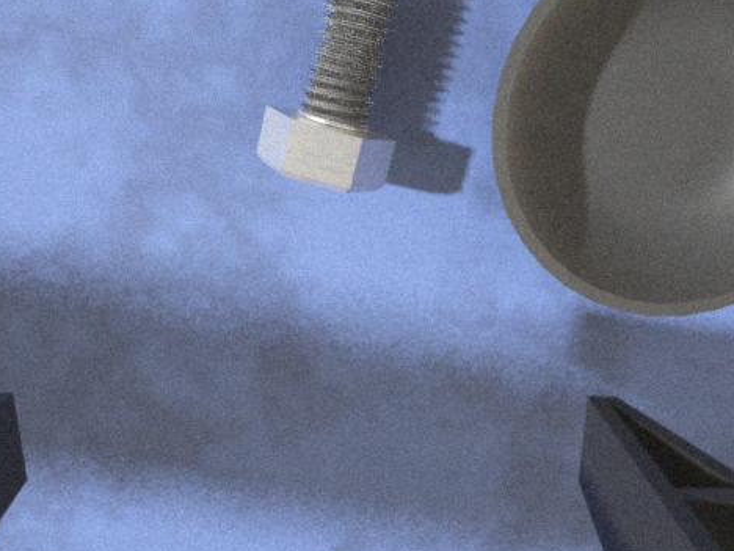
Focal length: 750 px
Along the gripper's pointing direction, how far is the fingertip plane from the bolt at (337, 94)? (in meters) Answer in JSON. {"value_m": 0.075}
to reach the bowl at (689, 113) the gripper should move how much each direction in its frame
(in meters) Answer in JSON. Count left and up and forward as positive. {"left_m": -0.080, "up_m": 0.031, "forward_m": 0.090}
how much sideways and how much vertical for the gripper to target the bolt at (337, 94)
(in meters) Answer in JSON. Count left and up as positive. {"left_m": -0.001, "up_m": 0.037}
